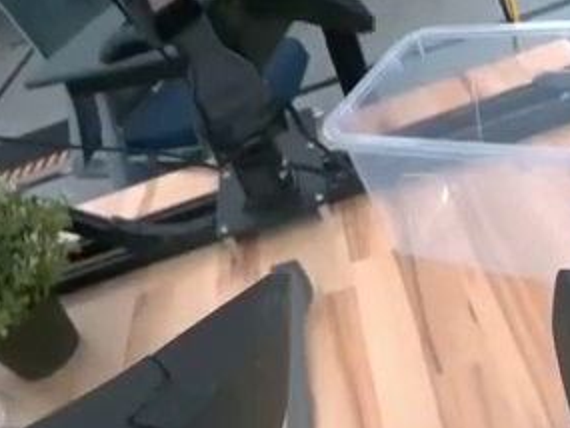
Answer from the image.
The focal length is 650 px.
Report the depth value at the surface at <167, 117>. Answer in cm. 167.2 cm.
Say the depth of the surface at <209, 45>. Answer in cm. 61.3 cm.
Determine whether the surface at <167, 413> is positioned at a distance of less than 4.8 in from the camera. Yes.
